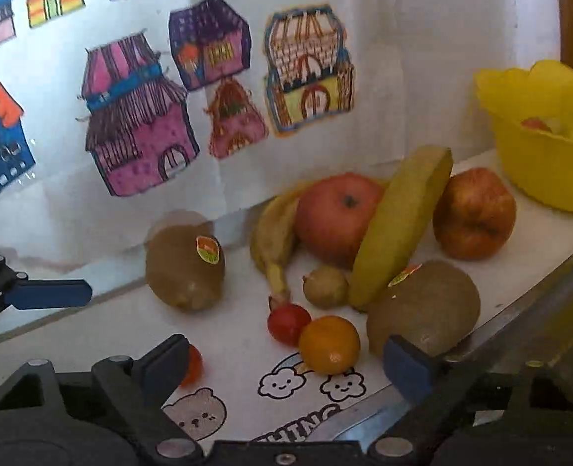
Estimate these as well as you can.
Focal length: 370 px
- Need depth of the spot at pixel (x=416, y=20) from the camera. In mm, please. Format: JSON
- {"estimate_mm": 298}
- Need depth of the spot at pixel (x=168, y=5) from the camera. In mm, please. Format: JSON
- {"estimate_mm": 208}
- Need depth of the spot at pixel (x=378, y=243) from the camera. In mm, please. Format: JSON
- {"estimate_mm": 214}
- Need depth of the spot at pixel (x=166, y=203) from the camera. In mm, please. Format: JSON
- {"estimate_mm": 266}
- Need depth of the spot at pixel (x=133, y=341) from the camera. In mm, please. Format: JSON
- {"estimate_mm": 234}
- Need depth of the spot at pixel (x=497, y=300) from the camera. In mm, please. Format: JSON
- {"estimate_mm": 214}
